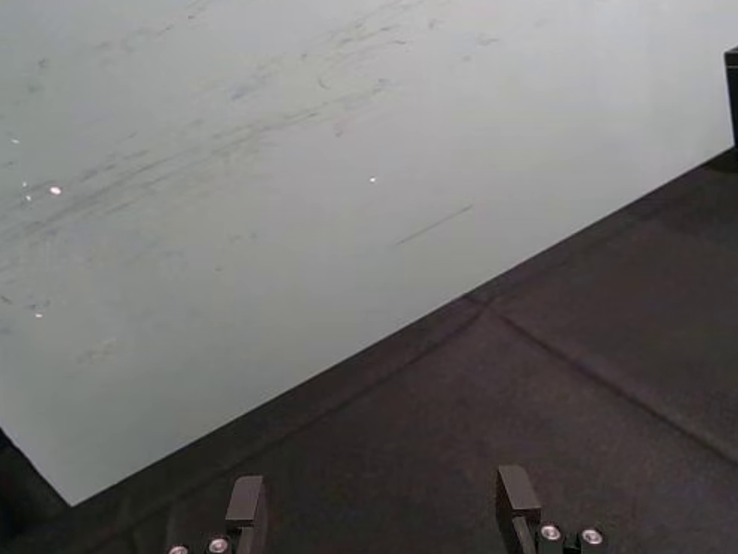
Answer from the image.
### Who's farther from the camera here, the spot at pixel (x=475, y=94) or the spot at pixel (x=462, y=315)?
the spot at pixel (x=475, y=94)

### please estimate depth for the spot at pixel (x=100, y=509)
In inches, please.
20.9 inches

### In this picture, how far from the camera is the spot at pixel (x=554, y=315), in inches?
19.8 inches

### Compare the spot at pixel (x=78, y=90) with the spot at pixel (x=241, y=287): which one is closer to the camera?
the spot at pixel (x=78, y=90)

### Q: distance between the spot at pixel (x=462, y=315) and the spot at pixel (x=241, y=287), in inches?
10.2 inches

